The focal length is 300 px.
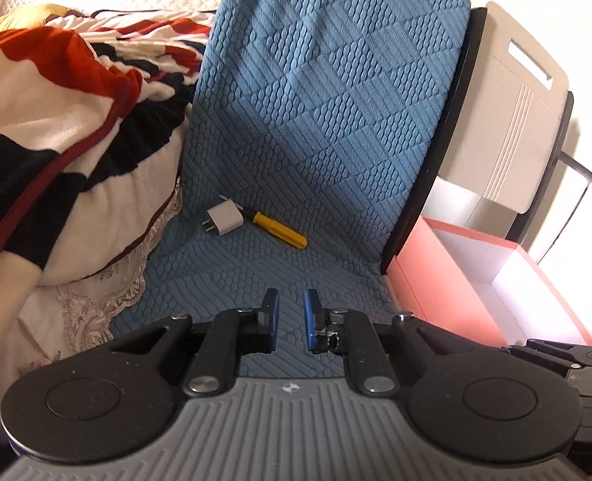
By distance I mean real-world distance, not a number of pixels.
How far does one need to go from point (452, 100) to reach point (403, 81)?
0.09 metres

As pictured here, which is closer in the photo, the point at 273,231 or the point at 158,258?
the point at 158,258

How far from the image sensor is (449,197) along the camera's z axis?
97.2cm

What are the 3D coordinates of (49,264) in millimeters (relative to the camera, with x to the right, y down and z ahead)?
(-167, 19, 150)

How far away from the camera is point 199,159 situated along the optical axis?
0.41 metres

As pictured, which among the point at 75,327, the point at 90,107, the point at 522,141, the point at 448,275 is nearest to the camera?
the point at 75,327

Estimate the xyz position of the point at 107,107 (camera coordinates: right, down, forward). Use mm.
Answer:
(-188, -130, 231)

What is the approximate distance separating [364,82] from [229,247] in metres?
0.31

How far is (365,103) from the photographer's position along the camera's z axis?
1.275 ft

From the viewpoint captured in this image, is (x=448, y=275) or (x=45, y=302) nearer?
(x=45, y=302)

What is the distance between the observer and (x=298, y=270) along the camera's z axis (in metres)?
0.44

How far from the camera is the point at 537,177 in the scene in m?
0.46

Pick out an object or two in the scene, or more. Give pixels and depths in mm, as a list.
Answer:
- yellow-handled screwdriver (278, 230): 478 mm
- box (447, 279): 363 mm
- blue textured seat cover (325, 136): 413 mm
- white plug adapter (224, 218): 442 mm
- beige board (507, 128): 405 mm

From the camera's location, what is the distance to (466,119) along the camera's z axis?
0.40 meters

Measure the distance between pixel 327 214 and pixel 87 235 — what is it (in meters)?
0.36

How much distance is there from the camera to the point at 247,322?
97 millimetres

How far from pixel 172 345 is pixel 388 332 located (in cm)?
6.5

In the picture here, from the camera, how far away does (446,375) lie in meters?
0.06
